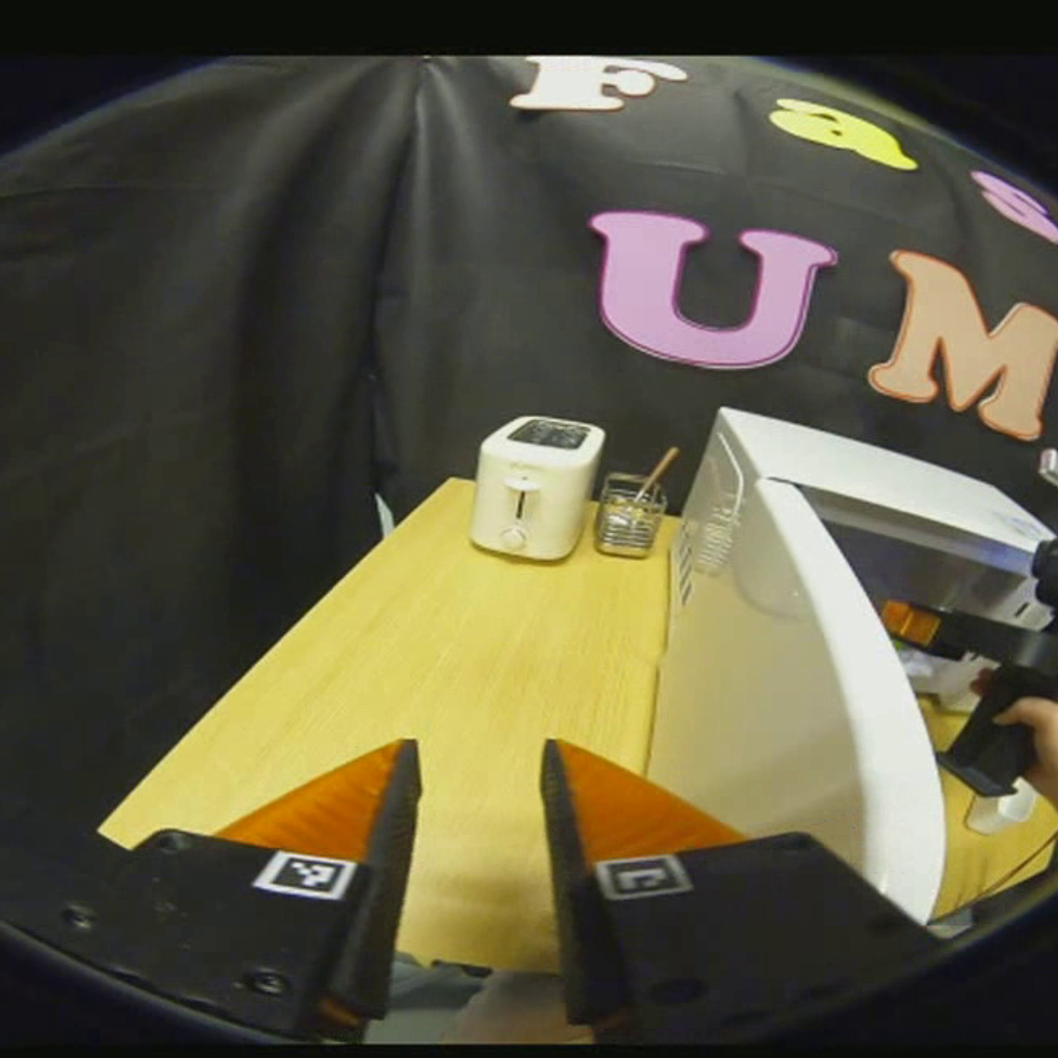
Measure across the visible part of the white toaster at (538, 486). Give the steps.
True span ≈ 12.9 cm
Opposite edges: (475, 474), (589, 497)
Apparent span = √((589 − 475)² + (497 − 474)²) = 116 px
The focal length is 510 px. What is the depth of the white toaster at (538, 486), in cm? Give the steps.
Distance = focal length × true span ÷ apparent span = 510 × 12.9 ÷ 116 = 56.7 cm
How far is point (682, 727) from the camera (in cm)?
31.9
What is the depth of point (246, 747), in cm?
32.7
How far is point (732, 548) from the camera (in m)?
0.336
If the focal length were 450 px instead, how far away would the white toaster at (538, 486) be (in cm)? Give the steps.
Distance = focal length × true span ÷ apparent span = 450 × 12.9 ÷ 116 = 50.0 cm
